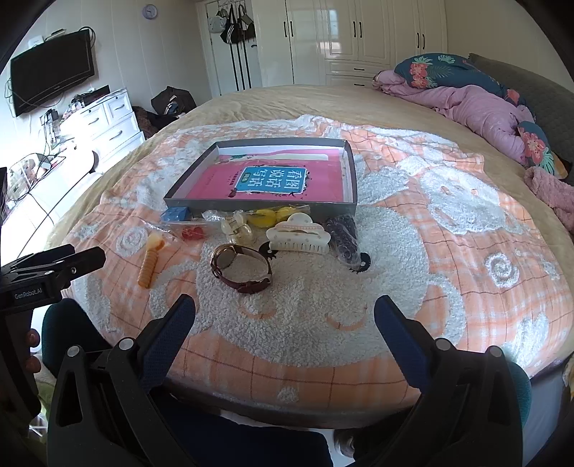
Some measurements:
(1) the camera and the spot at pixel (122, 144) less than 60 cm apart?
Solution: No.
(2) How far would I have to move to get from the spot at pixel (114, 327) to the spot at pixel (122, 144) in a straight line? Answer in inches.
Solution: Roughly 63.0 in.
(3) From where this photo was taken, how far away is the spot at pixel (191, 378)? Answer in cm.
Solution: Roughly 18.4 cm.
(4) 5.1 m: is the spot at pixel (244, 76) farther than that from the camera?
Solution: No.
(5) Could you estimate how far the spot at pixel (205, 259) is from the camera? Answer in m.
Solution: Roughly 0.273 m.
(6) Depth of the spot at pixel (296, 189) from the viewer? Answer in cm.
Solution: Roughly 36.6 cm.
